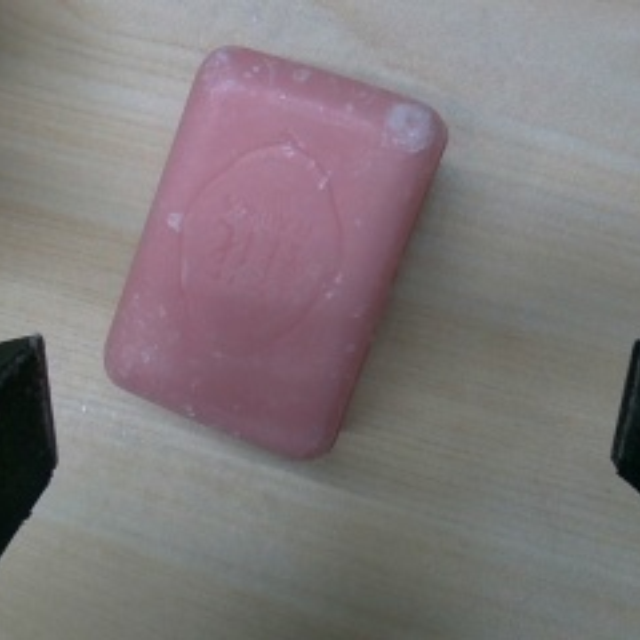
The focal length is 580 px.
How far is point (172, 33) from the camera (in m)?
0.148
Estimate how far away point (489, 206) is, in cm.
13.6
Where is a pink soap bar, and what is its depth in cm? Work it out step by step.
Location: (305, 153)
Endpoints: (205, 422), (334, 75)
Size in pixels = sqrt((334 - 205)^2 + (422 - 75)^2) = 370 px
True size: about 7.5 cm
Depth = focal length * true size / size in pixels = 580 * 7.5 / 370 = 11.8 cm
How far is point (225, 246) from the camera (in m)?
0.118
